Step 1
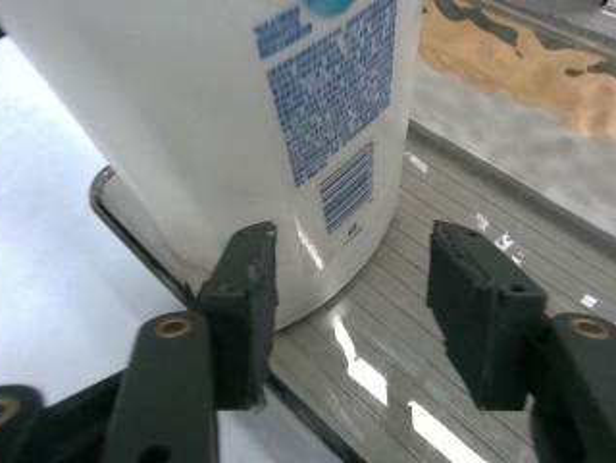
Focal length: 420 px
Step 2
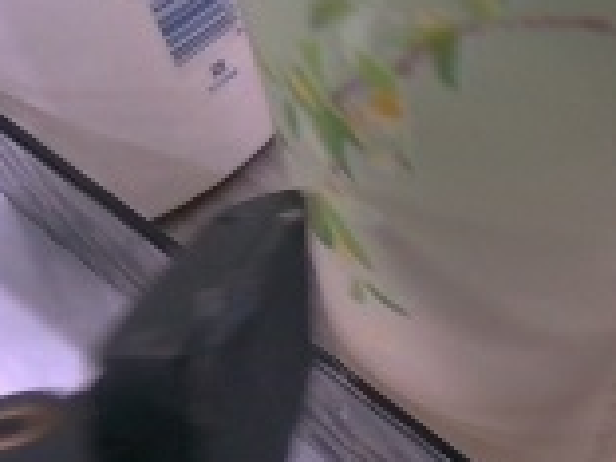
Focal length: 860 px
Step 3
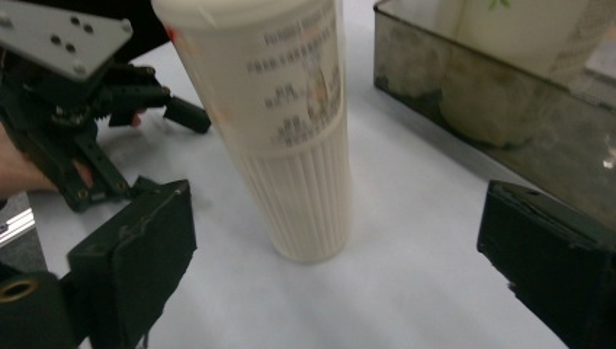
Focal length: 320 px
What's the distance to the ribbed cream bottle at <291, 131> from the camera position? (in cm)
About 12.6 cm.
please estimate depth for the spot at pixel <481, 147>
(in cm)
About 23.8 cm.
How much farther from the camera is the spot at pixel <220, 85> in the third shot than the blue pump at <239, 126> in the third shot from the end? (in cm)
2.8 cm.
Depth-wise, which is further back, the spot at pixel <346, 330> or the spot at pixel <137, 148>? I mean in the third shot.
The spot at pixel <137, 148>.
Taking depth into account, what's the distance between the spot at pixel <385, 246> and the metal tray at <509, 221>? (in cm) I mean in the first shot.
About 6.0 cm.
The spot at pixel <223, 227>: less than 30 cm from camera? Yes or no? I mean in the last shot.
Yes.
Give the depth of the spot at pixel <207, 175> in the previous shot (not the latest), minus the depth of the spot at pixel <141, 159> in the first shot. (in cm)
18.4 cm.
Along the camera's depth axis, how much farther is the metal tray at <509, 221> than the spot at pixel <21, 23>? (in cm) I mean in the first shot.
About 13.2 cm.
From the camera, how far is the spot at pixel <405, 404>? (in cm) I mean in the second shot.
About 15.0 cm.
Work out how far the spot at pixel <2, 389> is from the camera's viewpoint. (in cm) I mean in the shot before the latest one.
About 25.4 cm.
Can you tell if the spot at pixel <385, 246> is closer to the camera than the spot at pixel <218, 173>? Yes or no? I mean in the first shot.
No.
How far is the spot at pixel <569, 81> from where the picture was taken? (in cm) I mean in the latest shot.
About 19.9 cm.
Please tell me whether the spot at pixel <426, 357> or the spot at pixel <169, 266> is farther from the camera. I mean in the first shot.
The spot at pixel <426, 357>.
